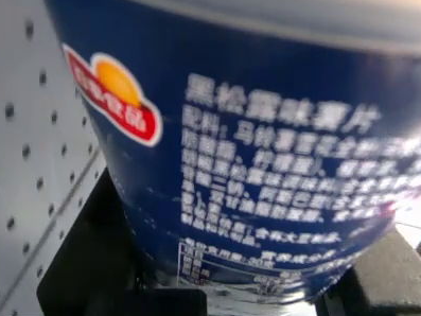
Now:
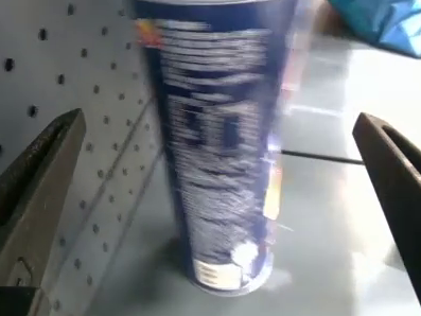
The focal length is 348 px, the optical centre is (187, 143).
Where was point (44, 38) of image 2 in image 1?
out of view
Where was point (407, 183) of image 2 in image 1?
on the gripper
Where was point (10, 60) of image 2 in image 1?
out of view
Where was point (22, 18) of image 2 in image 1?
out of view
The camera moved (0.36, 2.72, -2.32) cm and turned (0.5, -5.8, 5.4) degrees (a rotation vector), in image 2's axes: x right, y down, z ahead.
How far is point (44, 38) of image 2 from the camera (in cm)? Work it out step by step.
Same point in image 1: out of view, so can't triangulate
Depth ≈ 16.3 cm
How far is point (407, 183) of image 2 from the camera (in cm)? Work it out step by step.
Same point in image 1: it moves with the camera, so can't triangulate
Depth ≈ 9.1 cm
